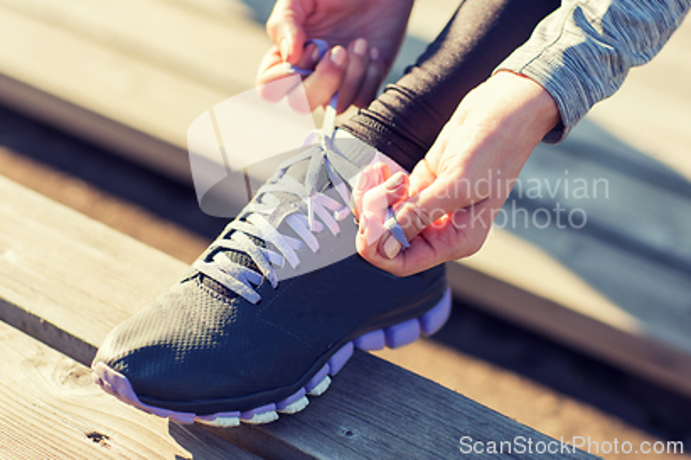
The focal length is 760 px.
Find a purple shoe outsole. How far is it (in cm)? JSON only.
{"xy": [309, 388], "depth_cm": 48.9}
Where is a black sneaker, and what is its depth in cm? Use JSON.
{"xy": [272, 305], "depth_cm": 48.3}
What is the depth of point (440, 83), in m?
0.534
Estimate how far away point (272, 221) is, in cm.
51.0
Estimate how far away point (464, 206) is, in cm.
47.4
